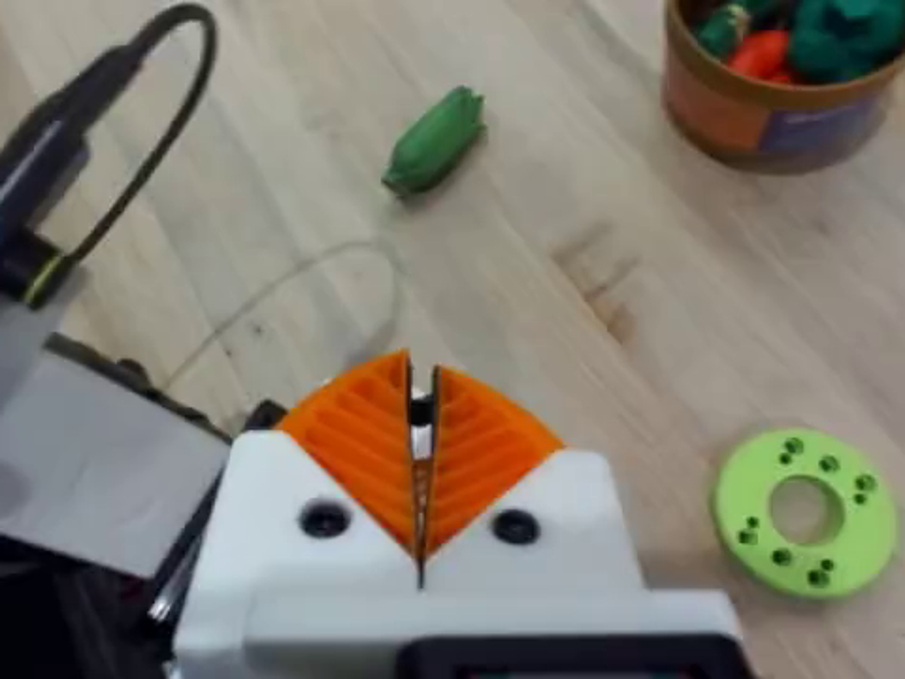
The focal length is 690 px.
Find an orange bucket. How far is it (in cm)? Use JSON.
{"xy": [777, 93], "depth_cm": 36.9}
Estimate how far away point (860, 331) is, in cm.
41.5
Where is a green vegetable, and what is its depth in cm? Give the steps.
Pixel: (434, 140)
Opposite edges: (391, 189), (482, 98)
Span in pixels = √((482 - 391)² + (189 - 98)²) = 129 px
Actual span ≈ 9.1 cm
Depth = focal length · actual span / span in pixels = 690 · 9.1 / 129 = 48.7 cm
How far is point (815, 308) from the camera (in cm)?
42.4
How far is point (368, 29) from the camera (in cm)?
55.6
